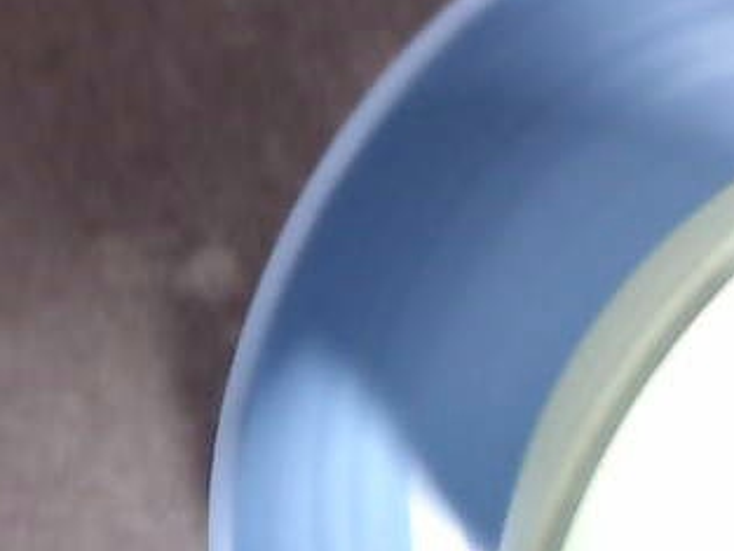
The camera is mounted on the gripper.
In the real scene, the point at [144, 294] and the plate at [439, 308] are separated by 2 inches, point to point.
The plate at [439, 308] lies at roughly 6 inches from the camera.
Taking depth into account, the point at [48, 289] and the point at [477, 430] are 3 inches apart.
The estimated depth of the point at [41, 277] from the camera is 6 inches.
The straight-line distance between the point at [41, 277] and the point at [648, 247] is 4 inches.
The straight-line distance between the point at [716, 495] and the point at [12, 162] is 5 inches.
Looking through the camera, the point at [648, 247] is about 7 inches away.
